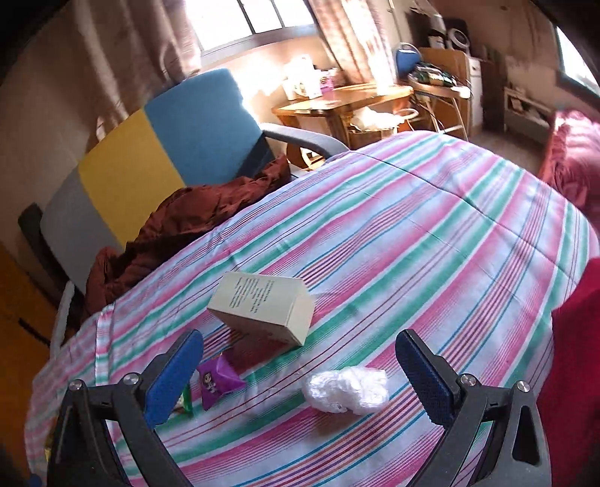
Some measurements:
Query: Range to pixel (x=203, y=81)? No need to be exact. Tell me briefly.
Result: Pixel (x=203, y=81) has a depth from the camera of 65 cm.
Query: How do pixel (x=282, y=200) and pixel (x=347, y=224) compare, which is closer to the camera? Tell me briefly.
Result: Of pixel (x=282, y=200) and pixel (x=347, y=224), nearest the camera position is pixel (x=347, y=224).
Query: Is it pixel (x=143, y=313) or pixel (x=239, y=360) that's farther from the camera? Tell me briefly.
Result: Out of pixel (x=143, y=313) and pixel (x=239, y=360), the one further from the camera is pixel (x=143, y=313).
Query: What's the z-distance of pixel (x=274, y=204) from the camera? No need to be exact. Tell me briefly.
Result: In this image, the depth of pixel (x=274, y=204) is roughly 40 cm.
Query: How far is pixel (x=479, y=348) from me, looking through this camera? No need to be exact. Tell me briefly.
Result: Pixel (x=479, y=348) appears at a camera distance of 16 cm.
Query: Determine the distance from pixel (x=203, y=81) to pixel (x=347, y=224). No need to be exact. Tell me briefly.
Result: Pixel (x=203, y=81) and pixel (x=347, y=224) are 88 cm apart.
Query: How far do you reckon pixel (x=282, y=200) is from pixel (x=479, y=348)? No need to be exact. Tell me briefly.
Result: The vector from pixel (x=282, y=200) to pixel (x=479, y=348) has a length of 37 cm.
